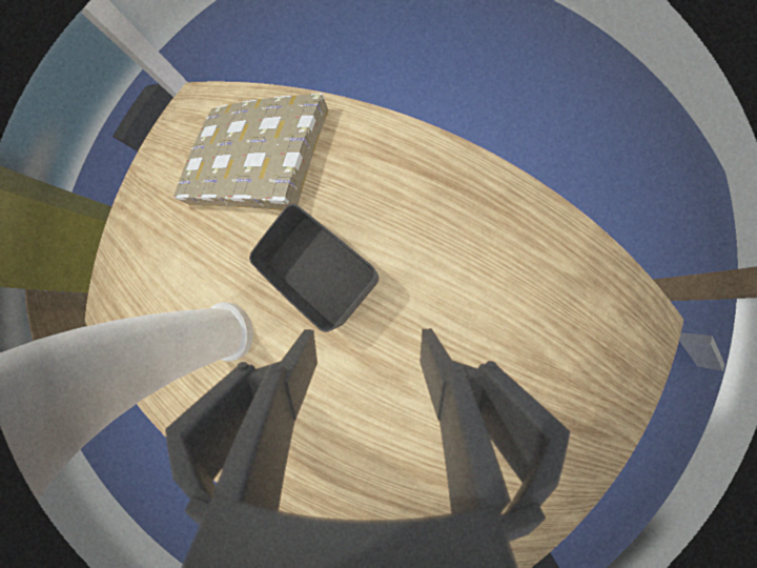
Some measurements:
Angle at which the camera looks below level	85 degrees
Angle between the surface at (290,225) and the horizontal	88 degrees
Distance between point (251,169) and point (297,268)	16 cm
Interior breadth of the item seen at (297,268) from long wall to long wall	9 cm
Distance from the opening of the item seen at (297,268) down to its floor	5 cm
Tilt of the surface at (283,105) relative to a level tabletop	0 degrees
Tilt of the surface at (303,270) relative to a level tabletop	0 degrees
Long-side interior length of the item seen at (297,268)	14 cm
